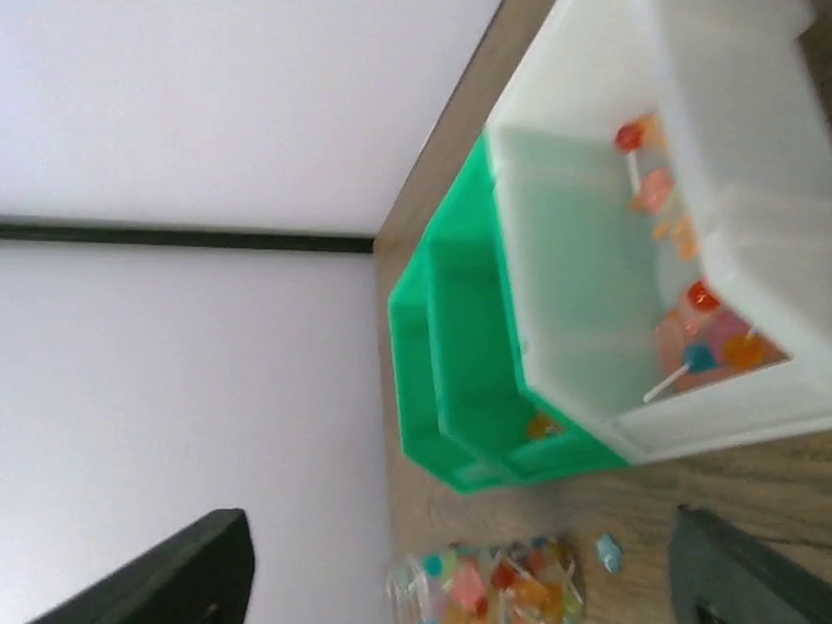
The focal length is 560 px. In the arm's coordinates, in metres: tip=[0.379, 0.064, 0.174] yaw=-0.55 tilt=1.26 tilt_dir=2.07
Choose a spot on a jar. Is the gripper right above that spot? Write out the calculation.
Jar: pixel (458, 599)
Going straight down, the gripper lands: right of the image
Gap right in the image ≈ -0.232 m
Gap up in the image ≈ -0.111 m
Image right, in the arm's axes = (cos(yaw), sin(yaw)) = (cos(-0.55), sin(-0.55)) = (0.853, -0.523)
Image up, in the arm's axes = (-sin(yaw), cos(yaw)) = (0.523, 0.853)
Move = gap right × image right + gap up × image up = -0.232 × (0.853, -0.523) + (-0.111) × (0.523, 0.853) = (-0.256, 0.027) m
Target = tip + move = (0.379, 0.064) + (-0.256, 0.027) = (0.123, 0.091) m
Length of the move = √((-0.256)² + 0.027²) = 0.257 m
Lined up (within 0.02 m)? 0.257 ≥ 0.02, so no
